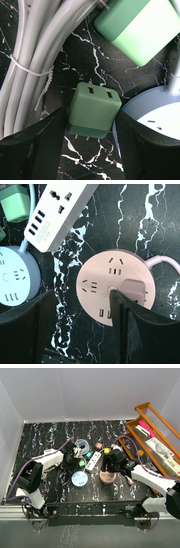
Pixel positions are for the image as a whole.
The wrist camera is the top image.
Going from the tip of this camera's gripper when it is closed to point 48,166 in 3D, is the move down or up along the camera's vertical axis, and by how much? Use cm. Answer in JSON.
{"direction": "down", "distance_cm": 2.5}

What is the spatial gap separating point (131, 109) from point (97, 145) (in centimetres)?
8.0

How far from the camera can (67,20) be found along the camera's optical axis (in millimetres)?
73

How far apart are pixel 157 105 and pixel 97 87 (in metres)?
0.054

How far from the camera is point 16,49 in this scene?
9.4cm

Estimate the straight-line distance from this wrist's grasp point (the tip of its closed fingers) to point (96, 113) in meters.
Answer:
0.026

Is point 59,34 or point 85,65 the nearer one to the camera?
point 59,34

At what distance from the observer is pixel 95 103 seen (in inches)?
4.69

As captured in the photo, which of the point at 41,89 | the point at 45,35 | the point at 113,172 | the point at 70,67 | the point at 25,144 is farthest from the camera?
the point at 113,172

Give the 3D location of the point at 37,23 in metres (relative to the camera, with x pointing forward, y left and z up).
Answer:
(0.074, 0.026, 0.033)

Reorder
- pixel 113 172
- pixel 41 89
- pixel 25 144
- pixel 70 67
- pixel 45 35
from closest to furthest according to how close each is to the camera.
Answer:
pixel 25 144 → pixel 45 35 → pixel 41 89 → pixel 70 67 → pixel 113 172

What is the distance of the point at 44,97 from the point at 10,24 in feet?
0.221

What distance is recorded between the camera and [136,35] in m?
0.092

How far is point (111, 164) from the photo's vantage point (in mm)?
219

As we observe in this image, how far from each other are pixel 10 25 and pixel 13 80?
0.045 m

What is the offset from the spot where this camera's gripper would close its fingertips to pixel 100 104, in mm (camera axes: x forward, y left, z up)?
(-29, -8, 8)

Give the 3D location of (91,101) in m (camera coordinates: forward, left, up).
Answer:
(0.117, -0.001, -0.009)

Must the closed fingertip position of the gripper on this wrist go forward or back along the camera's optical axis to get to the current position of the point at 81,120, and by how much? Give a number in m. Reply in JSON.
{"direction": "back", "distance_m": 0.023}

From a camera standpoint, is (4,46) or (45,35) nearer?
(45,35)

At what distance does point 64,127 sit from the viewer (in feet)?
0.441

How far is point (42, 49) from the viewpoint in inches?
3.31

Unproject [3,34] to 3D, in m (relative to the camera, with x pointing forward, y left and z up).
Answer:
(0.112, 0.066, 0.042)

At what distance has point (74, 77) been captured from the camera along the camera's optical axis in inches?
5.33

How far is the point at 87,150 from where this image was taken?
196mm

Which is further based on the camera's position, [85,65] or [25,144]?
[85,65]

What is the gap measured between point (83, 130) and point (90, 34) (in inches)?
3.21

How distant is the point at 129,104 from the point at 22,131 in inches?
3.99
